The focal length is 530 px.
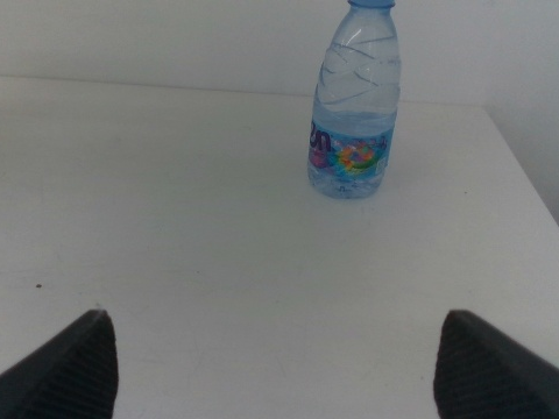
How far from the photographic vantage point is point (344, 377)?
303 millimetres

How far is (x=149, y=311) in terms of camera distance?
33.0cm

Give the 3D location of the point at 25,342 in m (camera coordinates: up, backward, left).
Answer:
(-0.078, -0.302, 0.149)

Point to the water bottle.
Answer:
(354, 99)

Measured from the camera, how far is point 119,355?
11.85 inches

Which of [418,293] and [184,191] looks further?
[184,191]

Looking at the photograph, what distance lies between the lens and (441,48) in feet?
1.927

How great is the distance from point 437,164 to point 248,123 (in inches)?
7.55

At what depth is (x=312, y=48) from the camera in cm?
59.1

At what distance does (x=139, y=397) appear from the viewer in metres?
0.281

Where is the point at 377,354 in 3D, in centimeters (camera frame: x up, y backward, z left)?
(-8.6, -31.8, -5.8)

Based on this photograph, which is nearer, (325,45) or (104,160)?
(104,160)

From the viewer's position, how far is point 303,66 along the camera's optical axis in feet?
1.983

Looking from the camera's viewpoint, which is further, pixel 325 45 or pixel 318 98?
pixel 325 45

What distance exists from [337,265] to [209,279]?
0.302 feet

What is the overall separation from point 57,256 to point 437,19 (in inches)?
17.67

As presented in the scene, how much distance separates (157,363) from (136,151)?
0.244m

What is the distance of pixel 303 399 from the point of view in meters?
0.289
